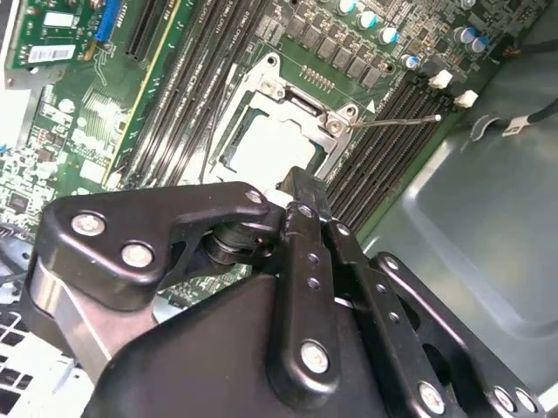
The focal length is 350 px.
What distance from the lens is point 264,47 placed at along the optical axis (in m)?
0.197

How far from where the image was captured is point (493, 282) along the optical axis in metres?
0.152

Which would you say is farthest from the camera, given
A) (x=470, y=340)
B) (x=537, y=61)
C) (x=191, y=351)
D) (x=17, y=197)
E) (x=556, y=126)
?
(x=17, y=197)

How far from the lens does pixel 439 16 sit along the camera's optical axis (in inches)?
7.64

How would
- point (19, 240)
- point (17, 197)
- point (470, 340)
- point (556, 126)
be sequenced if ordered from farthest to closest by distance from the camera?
point (19, 240), point (17, 197), point (556, 126), point (470, 340)

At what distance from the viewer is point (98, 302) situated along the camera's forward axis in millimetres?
68

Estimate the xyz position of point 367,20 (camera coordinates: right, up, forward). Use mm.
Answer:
(49, 101, 185)

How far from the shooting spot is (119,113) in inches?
8.27

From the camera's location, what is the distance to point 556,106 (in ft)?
0.527

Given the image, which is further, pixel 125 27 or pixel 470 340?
pixel 125 27

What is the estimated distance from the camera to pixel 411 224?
221 mm

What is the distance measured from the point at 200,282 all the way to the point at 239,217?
17.9 centimetres

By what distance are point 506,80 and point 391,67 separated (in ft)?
0.218

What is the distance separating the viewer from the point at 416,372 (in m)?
0.070

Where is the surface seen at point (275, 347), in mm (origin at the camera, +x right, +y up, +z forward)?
(0, -26, 64)

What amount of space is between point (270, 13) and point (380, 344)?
0.181 meters

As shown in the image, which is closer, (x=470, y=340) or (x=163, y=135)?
(x=470, y=340)

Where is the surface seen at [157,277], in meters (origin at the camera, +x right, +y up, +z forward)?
(-0.024, -0.014, 0.068)

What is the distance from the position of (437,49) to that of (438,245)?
0.115 metres

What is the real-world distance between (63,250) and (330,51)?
0.175 meters

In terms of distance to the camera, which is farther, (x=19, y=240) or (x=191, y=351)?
(x=19, y=240)

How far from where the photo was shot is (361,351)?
0.258ft
